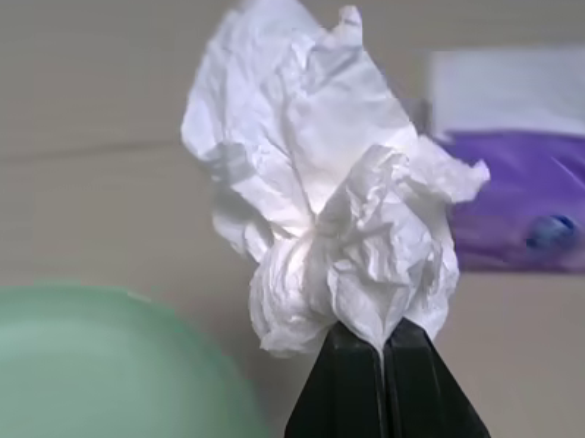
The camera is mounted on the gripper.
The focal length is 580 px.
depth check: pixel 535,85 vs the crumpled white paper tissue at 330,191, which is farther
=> Pixel 535,85.
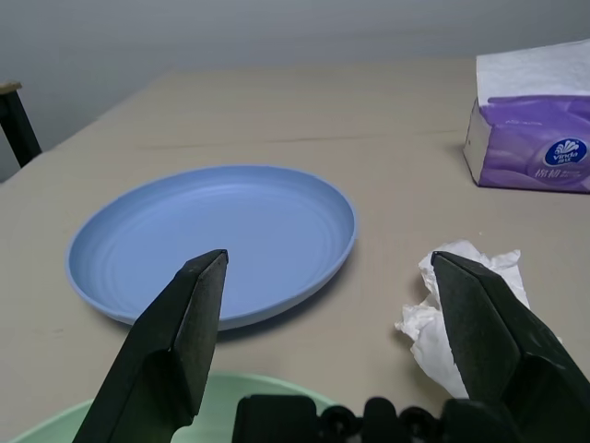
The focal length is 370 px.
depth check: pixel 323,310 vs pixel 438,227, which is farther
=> Pixel 438,227.
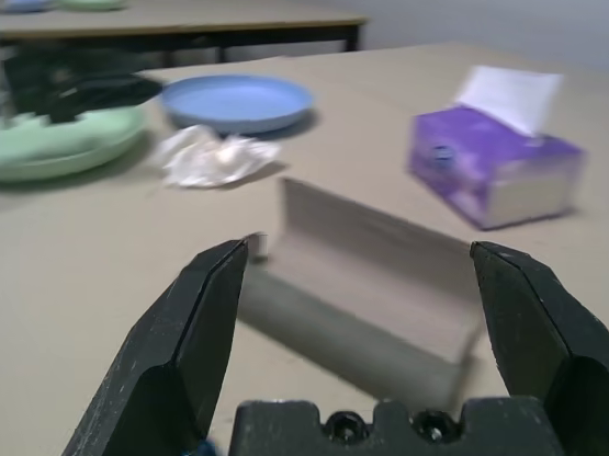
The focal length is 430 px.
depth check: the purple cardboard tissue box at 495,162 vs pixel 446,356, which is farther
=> The purple cardboard tissue box at 495,162.
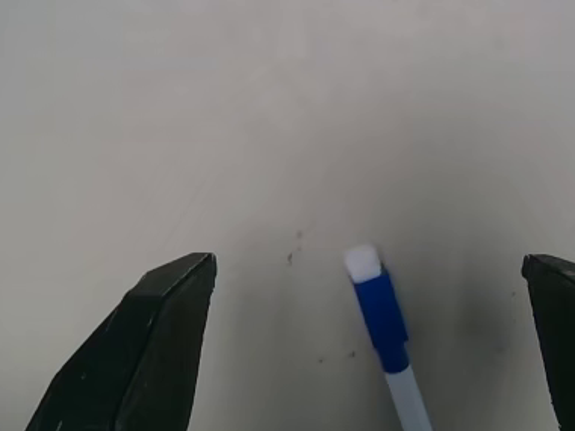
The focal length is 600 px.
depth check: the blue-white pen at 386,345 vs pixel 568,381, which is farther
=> The blue-white pen at 386,345.
